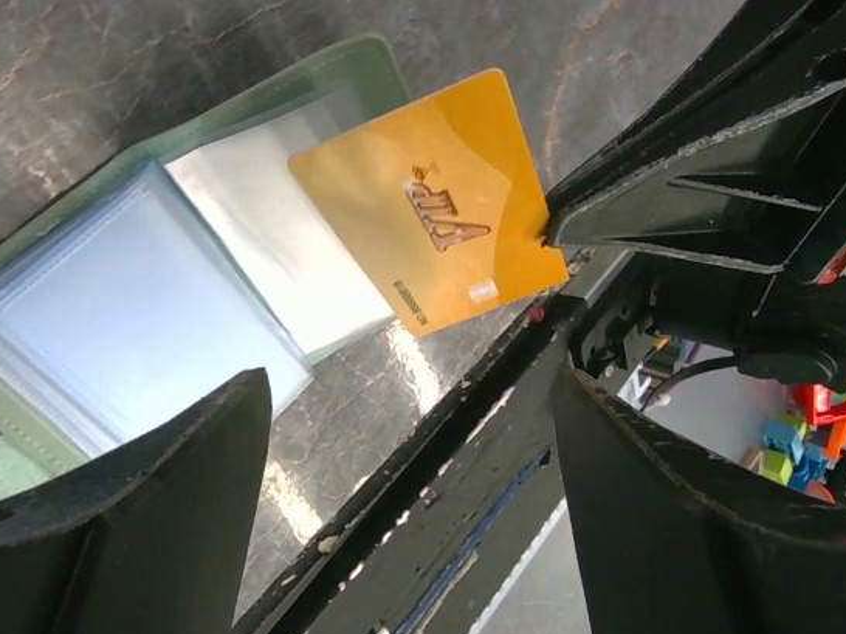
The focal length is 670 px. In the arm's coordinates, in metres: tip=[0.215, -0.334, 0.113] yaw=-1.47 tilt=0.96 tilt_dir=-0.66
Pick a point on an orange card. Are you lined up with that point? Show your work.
Orange card: pixel (420, 183)
Where the gripper would land if it went straight down: (210, 307)
Error right in the picture ≈ 0.024 m
Error up in the picture ≈ 0.041 m
Picture right, in the arm's axes = (cos(yaw), sin(yaw)) = (cos(-1.47), sin(-1.47)) = (0.101, -0.995)
Picture up, in the arm's axes = (-sin(yaw), cos(yaw)) = (0.995, 0.101)
Move = error right × picture right + error up × picture up = 0.024 × (0.101, -0.995) + 0.041 × (0.995, 0.101) = (0.043, -0.020) m
Goal = tip + move = (0.215, -0.334) + (0.043, -0.020) = (0.258, -0.354) m
Length of the move = √(0.043² + (-0.020)²) = 0.047 m
Lined up (within 0.02 m)? 0.047 ≥ 0.02, so no
